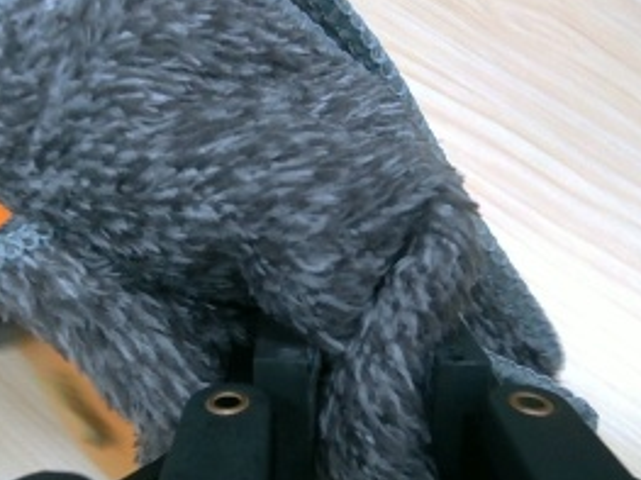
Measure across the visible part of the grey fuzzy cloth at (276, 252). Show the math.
Actual size ≈ 6.8 cm
Opposite edges: (84, 368), (441, 153)
Apparent size = √((441 - 84)² + (368 - 153)²) = 417 px
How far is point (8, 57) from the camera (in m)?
0.081
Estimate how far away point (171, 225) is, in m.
0.079
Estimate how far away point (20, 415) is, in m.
0.194
